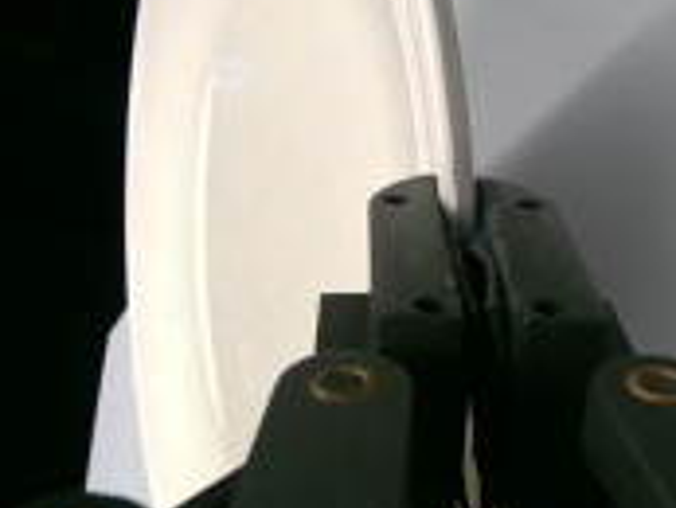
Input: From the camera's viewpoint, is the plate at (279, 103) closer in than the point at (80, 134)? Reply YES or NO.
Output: YES
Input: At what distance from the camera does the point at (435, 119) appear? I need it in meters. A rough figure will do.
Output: About 0.10 m from the camera.
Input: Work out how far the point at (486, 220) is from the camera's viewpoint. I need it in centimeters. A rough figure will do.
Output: It's 10 cm away.
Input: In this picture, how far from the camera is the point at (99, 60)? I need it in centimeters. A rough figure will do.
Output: 152 cm or so.
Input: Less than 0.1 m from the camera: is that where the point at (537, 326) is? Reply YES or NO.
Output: YES
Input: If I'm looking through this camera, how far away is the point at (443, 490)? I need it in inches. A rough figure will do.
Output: Looks like 3 in.
